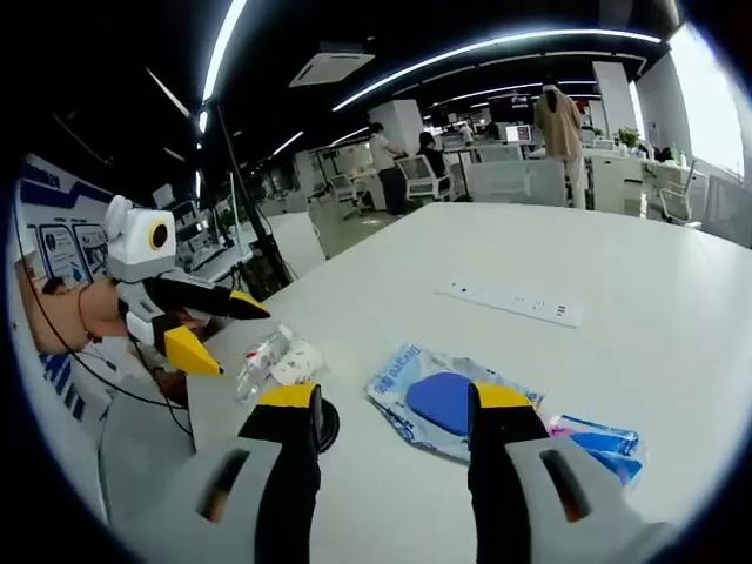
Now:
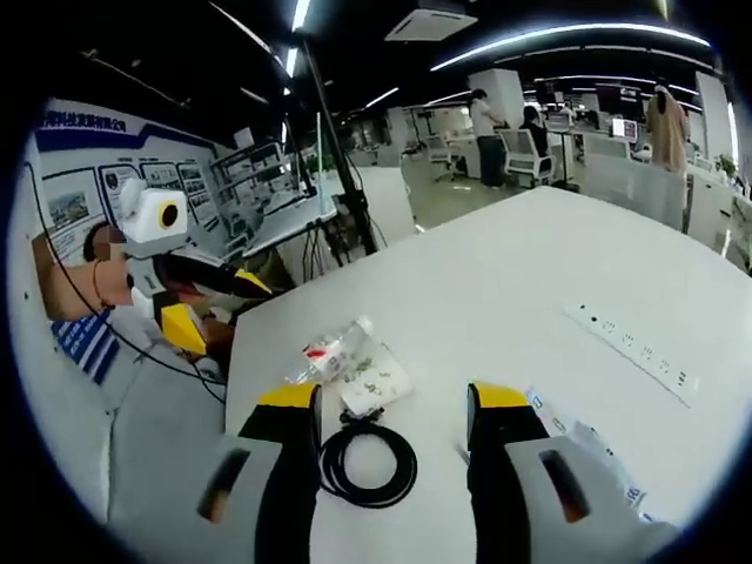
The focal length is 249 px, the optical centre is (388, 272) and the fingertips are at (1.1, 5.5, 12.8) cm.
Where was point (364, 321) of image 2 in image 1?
[284, 329]
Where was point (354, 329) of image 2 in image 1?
[277, 335]
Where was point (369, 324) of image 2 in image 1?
[289, 331]
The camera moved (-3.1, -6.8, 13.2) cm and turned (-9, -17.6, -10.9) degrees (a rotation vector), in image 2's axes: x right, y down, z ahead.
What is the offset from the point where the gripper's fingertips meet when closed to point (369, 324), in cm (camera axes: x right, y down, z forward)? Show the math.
Same point in image 1: (289, 331)
Lens distortion: small
Corrected for the turn = (289, 331) rotated by (9, 17.6, 10.9) degrees = (366, 277)
Parallax in y = 277 - 324 = -47 px
Pixels from centre = 277 - 272 = 5 px
Depth = (focal length * move down - pixels from centre * move ahead) / parallax = (249 * (-6.8) - 5 * 13.2) / (-47) = (-1693.2 - 66) / (-47) = -1759.2 / (-47) = 37.4 cm
Right of the camera ~ -3.0 cm
Down from the camera ~ 8.0 cm
Offset = (right, down, depth) - fingertips = (-3.0, 8.0, 37.4) - (1.1, 5.5, 12.8) = (-4.1, 2.5, 24.6) cm
Between the fingers? no
